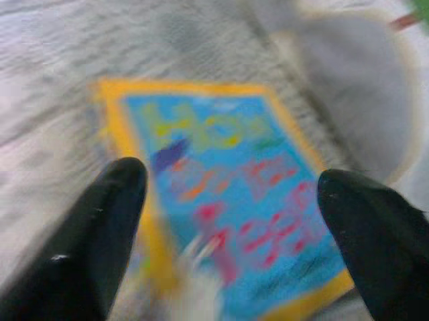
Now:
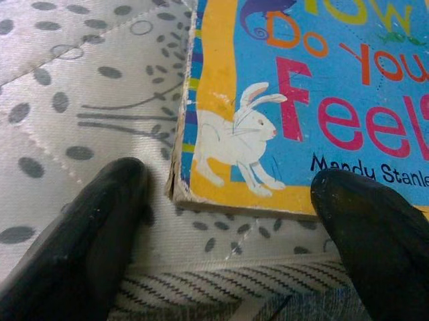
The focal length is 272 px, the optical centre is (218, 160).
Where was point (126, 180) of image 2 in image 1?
on the gripper
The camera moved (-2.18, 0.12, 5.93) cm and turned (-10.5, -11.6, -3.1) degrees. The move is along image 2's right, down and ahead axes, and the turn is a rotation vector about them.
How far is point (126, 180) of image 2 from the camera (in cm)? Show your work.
In image 1: it moves with the camera, so can't triangulate
Depth ≈ 7.9 cm
